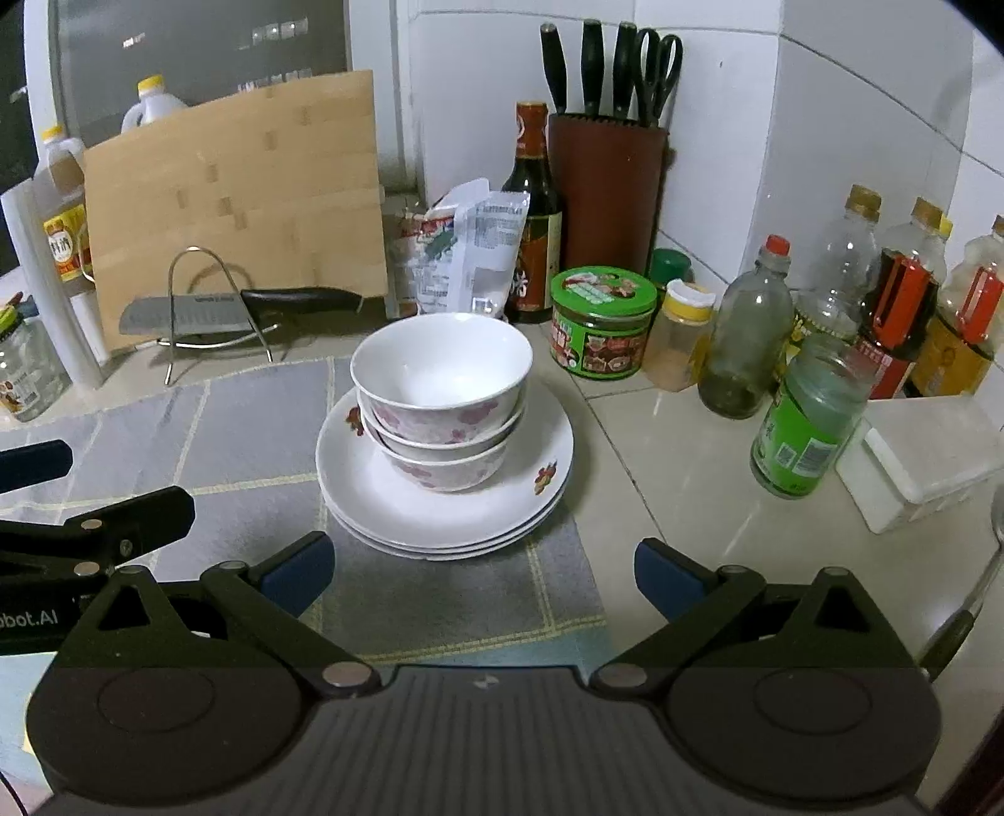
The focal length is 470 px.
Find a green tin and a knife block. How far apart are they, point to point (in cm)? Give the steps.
Green tin: pixel (602, 320), depth ~ 39.4 cm
Knife block: pixel (605, 194), depth ~ 42.7 cm
Gap in the image plane ~ 14.8 cm
Depth gap = 42.7 - 39.4 = 3.3 cm
Distance = sqrt(gap in the image plane**2 + depth gap**2) = sqrt(14.8**2 + 3.3**2) = 15.2 cm
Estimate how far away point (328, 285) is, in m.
0.451
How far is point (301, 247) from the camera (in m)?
0.429
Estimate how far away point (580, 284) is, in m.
0.430
